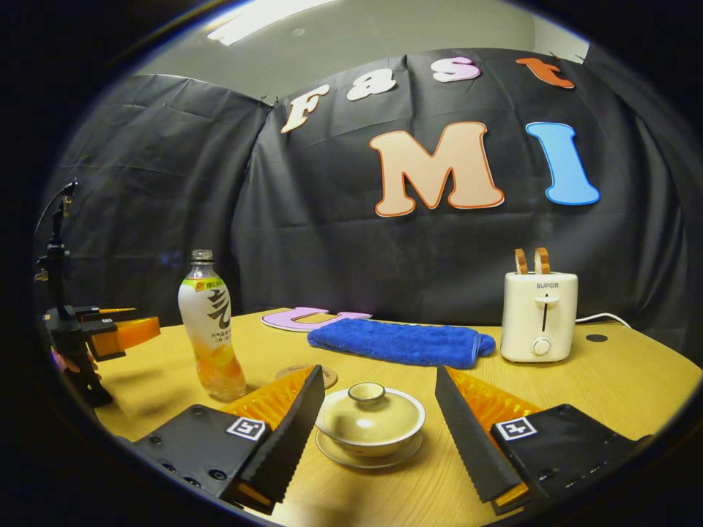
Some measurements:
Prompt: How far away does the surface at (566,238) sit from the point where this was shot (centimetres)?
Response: 40.8 centimetres

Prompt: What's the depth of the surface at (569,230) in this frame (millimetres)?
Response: 401 millimetres

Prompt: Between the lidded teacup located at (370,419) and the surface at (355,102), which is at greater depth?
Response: The surface at (355,102)

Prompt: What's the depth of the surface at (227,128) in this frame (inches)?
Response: 38.9 inches

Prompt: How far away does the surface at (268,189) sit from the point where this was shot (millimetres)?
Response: 1039 millimetres

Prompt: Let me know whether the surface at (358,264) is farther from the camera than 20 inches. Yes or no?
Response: Yes

